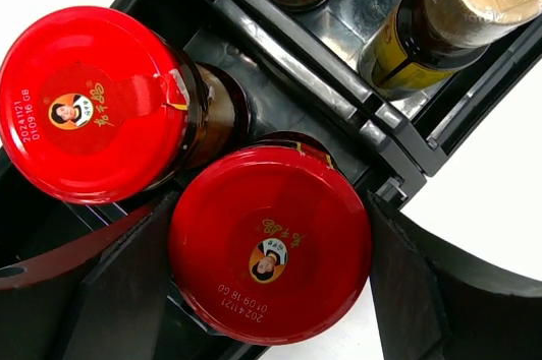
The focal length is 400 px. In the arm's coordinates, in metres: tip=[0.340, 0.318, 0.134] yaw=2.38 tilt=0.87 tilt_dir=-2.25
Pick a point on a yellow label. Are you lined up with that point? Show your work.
Yellow label: at (413, 77)
Spot straight below the gripper: (272, 201)
Offset right in the image ≈ 0.057 m
Offset up in the image ≈ 0.052 m
Image right, in the arm's axes = (cos(yaw), sin(yaw)) = (cos(2.38), sin(2.38)) = (-0.724, 0.690)
Image up, in the arm's axes = (-sin(yaw), cos(yaw)) = (-0.690, -0.724)
Move = offset right × image right + offset up × image up = 0.057 × (-0.724, 0.690) + 0.052 × (-0.690, -0.724) = (-0.077, 0.002) m
New position = tip + move = (0.340, 0.318) + (-0.077, 0.002) = (0.263, 0.320) m
Distance to move = √((-0.077)² + 0.002²) = 0.077 m
Lined up (within 0.02 m)? 0.077 ≥ 0.02, so no
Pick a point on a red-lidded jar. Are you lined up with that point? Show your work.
Red-lidded jar: at (270, 235)
Spot straight below the gripper: (272, 201)
Offset right in the image ≈ 0.003 m
Offset up in the image ≈ -0.007 m
Image right, in the arm's axes = (cos(yaw), sin(yaw)) = (cos(2.38), sin(2.38)) = (-0.724, 0.690)
Image up, in the arm's axes = (-sin(yaw), cos(yaw)) = (-0.690, -0.724)
Move = offset right × image right + offset up × image up = 0.003 × (-0.724, 0.690) + (-0.007) × (-0.690, -0.724) = (0.003, 0.007) m
New position = tip + move = (0.340, 0.318) + (0.003, 0.007) = (0.343, 0.325) m
Distance to move = √(0.003² + 0.007²) = 0.008 m
Lined up (within 0.02 m)? 0.008 < 0.02, so yes
